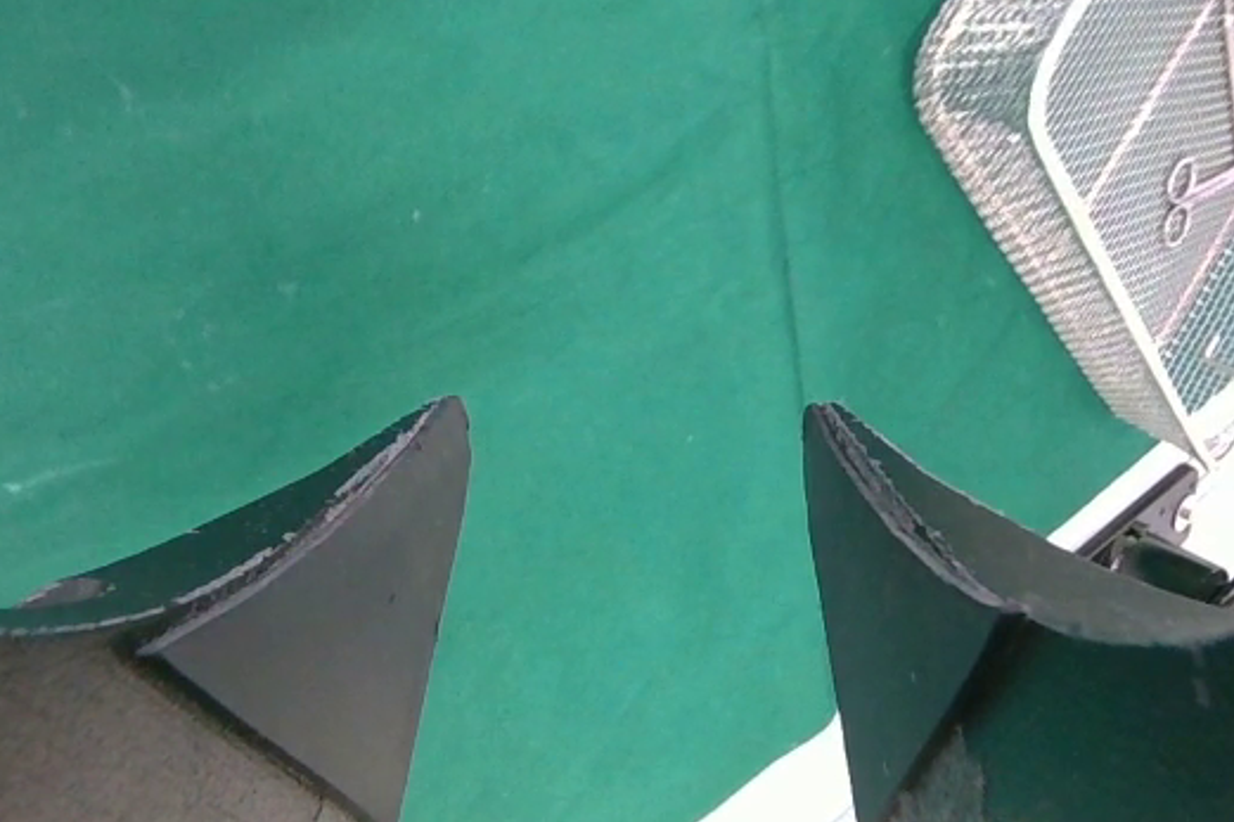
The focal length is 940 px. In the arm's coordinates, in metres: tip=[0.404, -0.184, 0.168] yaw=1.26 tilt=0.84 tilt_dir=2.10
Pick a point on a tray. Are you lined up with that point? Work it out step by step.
Tray: pixel (979, 50)
Spot straight below the gripper: (349, 245)
Offset right in the image ≈ 0.230 m
Offset up in the image ≈ 0.051 m
Image right, in the arm's axes = (cos(yaw), sin(yaw)) = (cos(1.26), sin(1.26)) = (0.306, 0.952)
Image up, in the arm's axes = (-sin(yaw), cos(yaw)) = (-0.952, 0.306)
Move = offset right · image right + offset up · image up = 0.230 · (0.306, 0.952) + 0.051 · (-0.952, 0.306) = (0.022, 0.235) m
New position = tip + move = (0.404, -0.184) + (0.022, 0.235) = (0.426, 0.051) m
Distance to move = √(0.022² + 0.235²) = 0.236 m
Lined up (within 0.02 m)? 0.236 ≥ 0.02, so no
